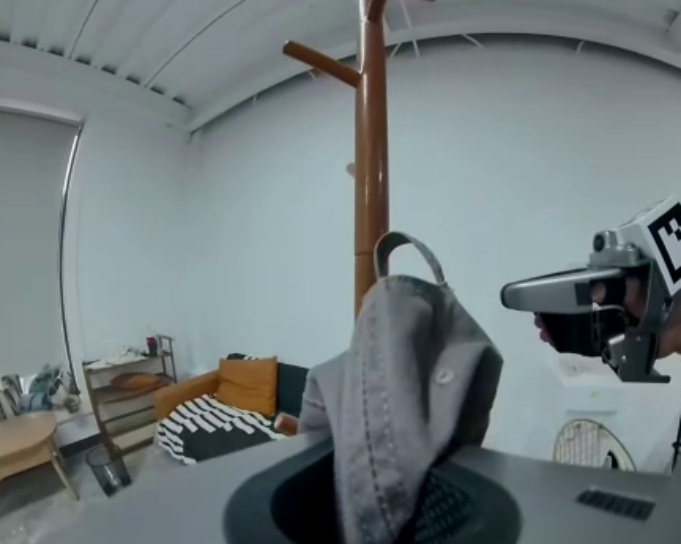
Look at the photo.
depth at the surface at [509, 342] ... 93.6 centimetres
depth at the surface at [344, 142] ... 142.3 centimetres
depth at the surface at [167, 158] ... 191.3 centimetres
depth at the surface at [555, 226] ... 88.5 centimetres
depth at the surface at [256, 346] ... 162.3 centimetres
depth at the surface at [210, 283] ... 187.8 centimetres
